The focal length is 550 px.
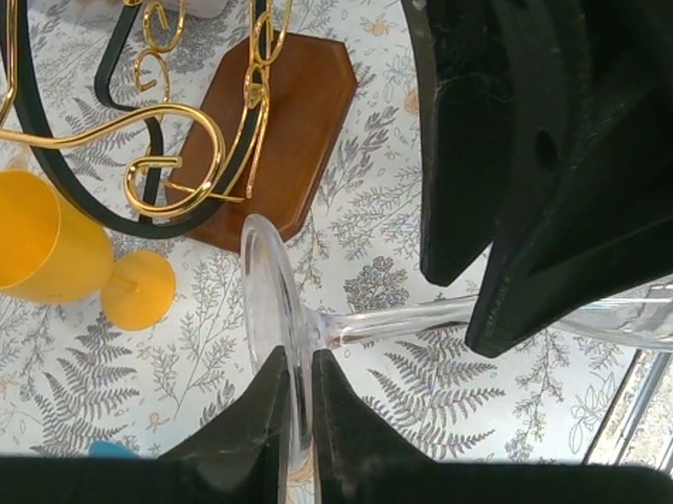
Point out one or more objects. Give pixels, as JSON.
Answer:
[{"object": "wine glass rack", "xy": [258, 92]}, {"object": "yellow plastic glass", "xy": [16, 239]}, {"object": "clear wine glass", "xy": [398, 322]}]

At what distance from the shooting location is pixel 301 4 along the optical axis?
551 millimetres

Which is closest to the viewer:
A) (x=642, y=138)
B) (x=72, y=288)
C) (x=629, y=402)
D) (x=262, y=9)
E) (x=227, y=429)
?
(x=227, y=429)

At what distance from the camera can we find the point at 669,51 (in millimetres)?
86

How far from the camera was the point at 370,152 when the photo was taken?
488 millimetres

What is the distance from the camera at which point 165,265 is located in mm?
490

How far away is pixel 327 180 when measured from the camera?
48.7cm

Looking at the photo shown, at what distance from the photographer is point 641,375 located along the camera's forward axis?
39.4 centimetres

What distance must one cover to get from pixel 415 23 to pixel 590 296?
0.083m

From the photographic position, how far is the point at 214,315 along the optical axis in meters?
0.469

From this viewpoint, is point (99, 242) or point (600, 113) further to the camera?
point (99, 242)

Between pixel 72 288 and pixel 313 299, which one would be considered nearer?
pixel 72 288

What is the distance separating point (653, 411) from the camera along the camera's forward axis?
386mm

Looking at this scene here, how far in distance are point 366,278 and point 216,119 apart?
208 mm

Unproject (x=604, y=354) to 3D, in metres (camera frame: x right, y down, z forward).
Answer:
(0.194, 0.075, 0.403)

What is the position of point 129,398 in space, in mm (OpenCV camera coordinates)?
(-179, 127, 460)

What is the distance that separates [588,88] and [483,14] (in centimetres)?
5.3

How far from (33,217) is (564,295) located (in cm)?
37.0
